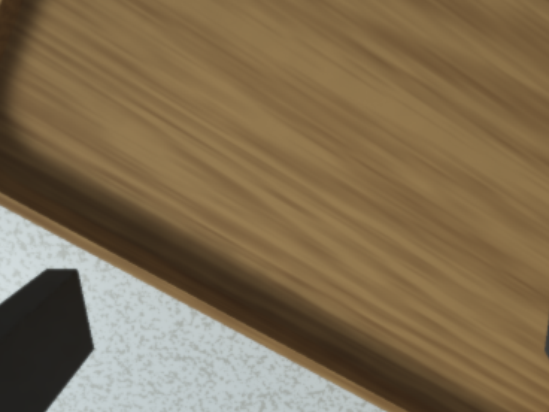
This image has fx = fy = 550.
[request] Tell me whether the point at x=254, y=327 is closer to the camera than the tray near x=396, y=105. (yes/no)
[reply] No
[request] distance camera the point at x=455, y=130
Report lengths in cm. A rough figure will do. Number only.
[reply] 23
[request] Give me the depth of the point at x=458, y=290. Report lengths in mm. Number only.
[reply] 252
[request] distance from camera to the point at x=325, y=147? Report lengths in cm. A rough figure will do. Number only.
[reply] 24
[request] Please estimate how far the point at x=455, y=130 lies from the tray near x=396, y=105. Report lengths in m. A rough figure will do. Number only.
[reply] 0.03
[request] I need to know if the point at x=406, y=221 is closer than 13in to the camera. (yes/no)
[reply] Yes
